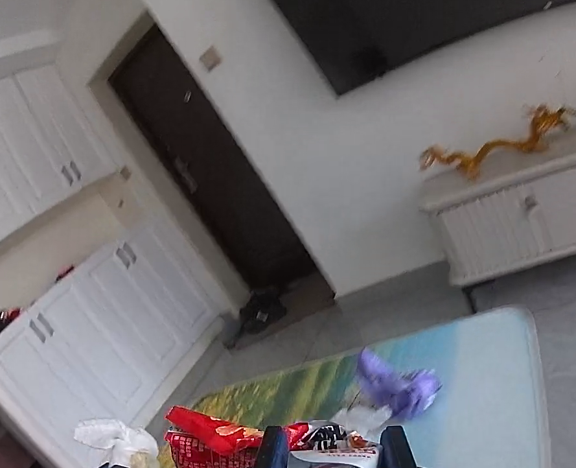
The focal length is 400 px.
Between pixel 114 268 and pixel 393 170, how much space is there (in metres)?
1.650

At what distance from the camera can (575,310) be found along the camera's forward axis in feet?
2.948

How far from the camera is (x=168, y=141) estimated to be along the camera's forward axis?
8.388 feet

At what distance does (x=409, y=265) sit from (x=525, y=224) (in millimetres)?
598

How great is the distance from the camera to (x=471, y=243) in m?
1.093

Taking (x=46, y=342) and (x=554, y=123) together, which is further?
(x=46, y=342)

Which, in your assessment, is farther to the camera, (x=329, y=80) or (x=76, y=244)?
(x=76, y=244)

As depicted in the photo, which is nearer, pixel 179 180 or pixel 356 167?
pixel 356 167

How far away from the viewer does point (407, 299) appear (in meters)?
1.527

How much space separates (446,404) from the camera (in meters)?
0.328

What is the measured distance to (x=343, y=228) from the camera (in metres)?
1.605

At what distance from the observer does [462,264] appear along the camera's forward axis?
113.6 centimetres

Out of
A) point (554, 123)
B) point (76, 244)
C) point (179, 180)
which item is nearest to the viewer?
point (554, 123)

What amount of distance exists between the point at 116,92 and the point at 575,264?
2817mm

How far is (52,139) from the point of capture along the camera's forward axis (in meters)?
2.166

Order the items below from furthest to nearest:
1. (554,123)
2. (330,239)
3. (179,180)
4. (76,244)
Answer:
(179,180) → (76,244) → (330,239) → (554,123)

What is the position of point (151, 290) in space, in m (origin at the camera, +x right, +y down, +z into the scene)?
(-0.833, 0.311, 2.327)

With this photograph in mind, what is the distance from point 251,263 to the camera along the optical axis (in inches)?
106.16

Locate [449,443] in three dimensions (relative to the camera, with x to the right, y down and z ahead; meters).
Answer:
(0.137, 0.173, 0.284)

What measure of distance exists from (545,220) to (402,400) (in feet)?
2.992

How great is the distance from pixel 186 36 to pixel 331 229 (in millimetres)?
1048

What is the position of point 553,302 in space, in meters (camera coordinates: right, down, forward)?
(0.785, 0.162, 0.986)

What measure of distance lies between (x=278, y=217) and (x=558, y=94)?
1724 mm
